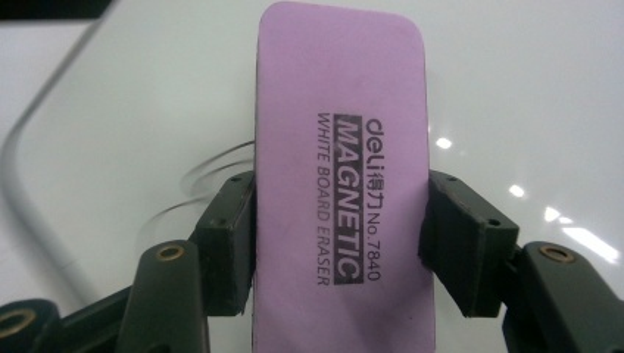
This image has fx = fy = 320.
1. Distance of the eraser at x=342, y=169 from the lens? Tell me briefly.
Looks like 8.2 centimeters.
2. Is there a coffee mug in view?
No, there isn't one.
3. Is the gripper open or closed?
Closed around the eraser
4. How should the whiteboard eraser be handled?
Hold it firmly by its two long sides and keep its wiping face flat against the board.
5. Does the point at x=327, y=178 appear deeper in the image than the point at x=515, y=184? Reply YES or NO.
NO
